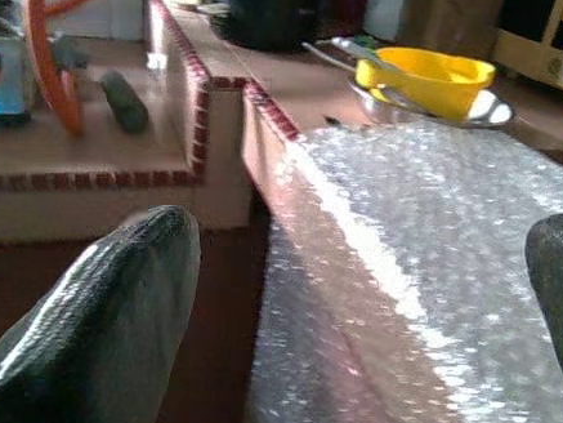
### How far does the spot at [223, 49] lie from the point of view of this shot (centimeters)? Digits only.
62.1

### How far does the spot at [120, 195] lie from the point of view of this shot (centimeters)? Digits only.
54.3

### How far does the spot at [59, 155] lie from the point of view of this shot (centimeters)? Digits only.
55.3

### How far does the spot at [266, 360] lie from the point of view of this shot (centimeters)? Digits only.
46.4

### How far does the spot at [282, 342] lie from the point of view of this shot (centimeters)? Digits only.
42.9

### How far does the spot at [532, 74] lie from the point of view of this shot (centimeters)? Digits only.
64.1

